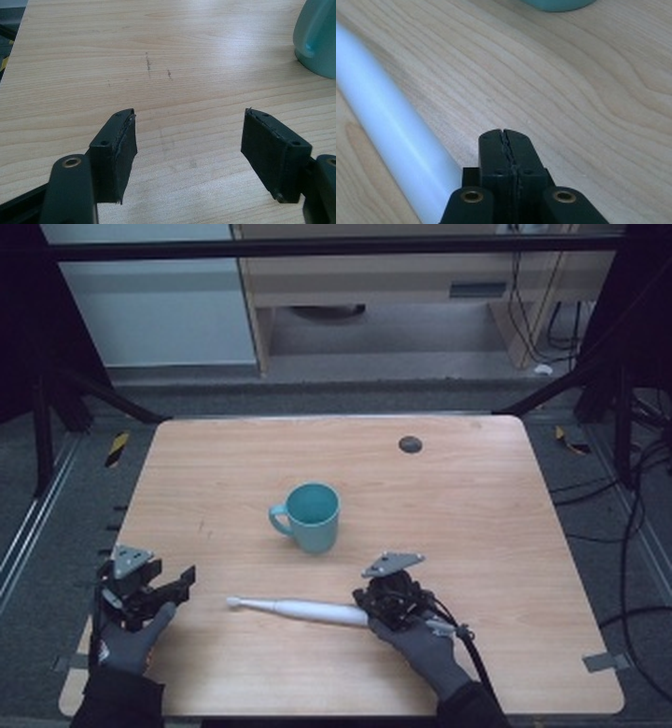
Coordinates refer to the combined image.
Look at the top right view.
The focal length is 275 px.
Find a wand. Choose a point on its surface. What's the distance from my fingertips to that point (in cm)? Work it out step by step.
Where the fingertips would meet: at (500, 150), depth ≈ 11.2 cm
Wand: at (383, 119), depth ≈ 13.3 cm
Ahead = object depth − fingertip depth = 13.3 − 11.2 = 2.1 cm
Right of the fingertips ≈ -5.5 cm
Down from the fingertips ≈ -1.4 cm
Straight-line distance = √(ahead² + right² + down²) = √(2.1² + (-5.5)² + (-1.4)²) = 6.1 cm
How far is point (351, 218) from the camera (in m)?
0.123
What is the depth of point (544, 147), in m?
0.130
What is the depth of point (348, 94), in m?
0.148
